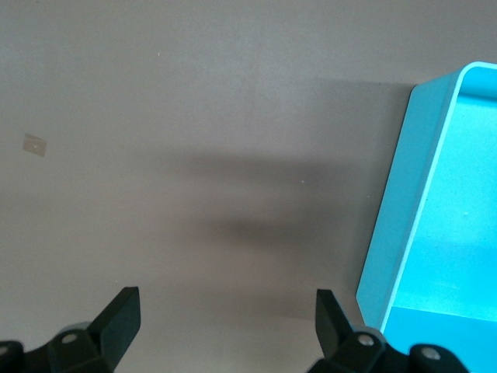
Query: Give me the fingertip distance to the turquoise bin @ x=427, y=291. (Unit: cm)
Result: 37.6 centimetres
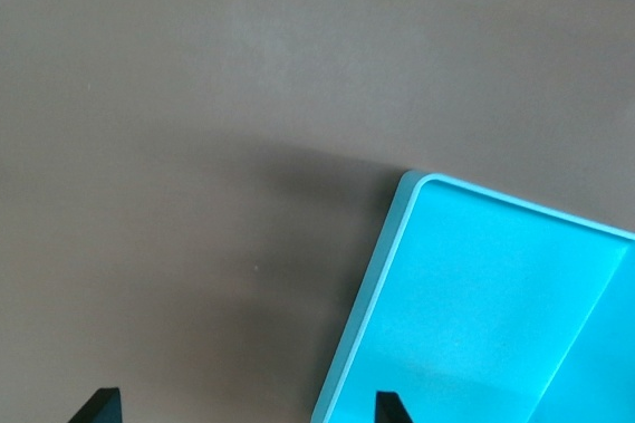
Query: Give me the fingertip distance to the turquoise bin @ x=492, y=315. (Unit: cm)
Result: 34.4 centimetres
